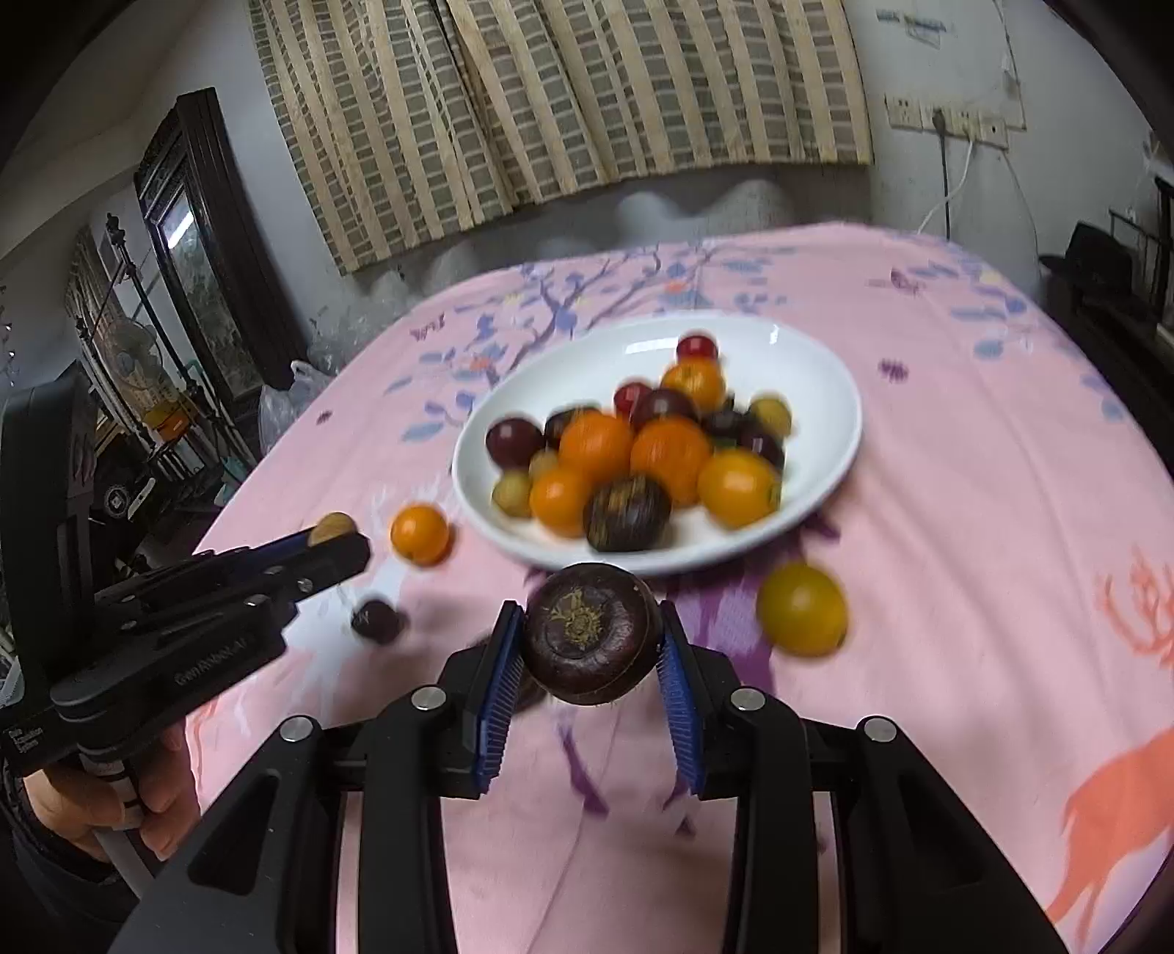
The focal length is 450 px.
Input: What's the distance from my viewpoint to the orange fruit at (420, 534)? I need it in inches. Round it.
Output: 10
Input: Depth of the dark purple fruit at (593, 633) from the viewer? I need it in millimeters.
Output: 106
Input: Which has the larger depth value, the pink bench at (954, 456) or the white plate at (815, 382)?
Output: white plate
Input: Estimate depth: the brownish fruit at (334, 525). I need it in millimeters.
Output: 171
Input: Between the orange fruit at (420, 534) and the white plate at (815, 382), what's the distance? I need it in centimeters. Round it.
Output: 27
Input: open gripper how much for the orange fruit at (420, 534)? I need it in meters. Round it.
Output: 0.04
